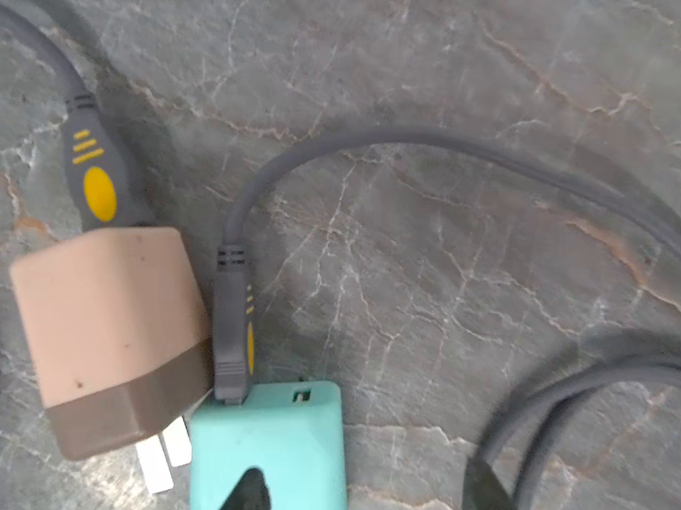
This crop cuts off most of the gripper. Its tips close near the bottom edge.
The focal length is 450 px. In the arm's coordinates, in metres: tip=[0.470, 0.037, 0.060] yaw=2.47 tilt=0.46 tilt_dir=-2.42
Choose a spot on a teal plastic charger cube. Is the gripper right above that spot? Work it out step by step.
Teal plastic charger cube: at (281, 432)
Where the gripper would land: (350, 443)
Error right in the picture ≈ -0.017 m
Error up in the picture ≈ 0.004 m
Picture right, in the arm's axes = (cos(yaw), sin(yaw)) = (cos(2.47), sin(2.47)) = (-0.783, 0.622)
Picture up, in the arm's axes = (-sin(yaw), cos(yaw)) = (-0.622, -0.783)
Move = error right * picture right + error up * picture up = -0.017 * (-0.783, 0.622) + 0.004 * (-0.622, -0.783) = (0.011, -0.014) m
Goal = tip + move = (0.470, 0.037) + (0.011, -0.014) = (0.481, 0.023) m
Length of the move = sqrt(0.011^2 + (-0.014)^2) = 0.018 m
Lined up (within 0.02 m)? 0.018 < 0.02, so yes
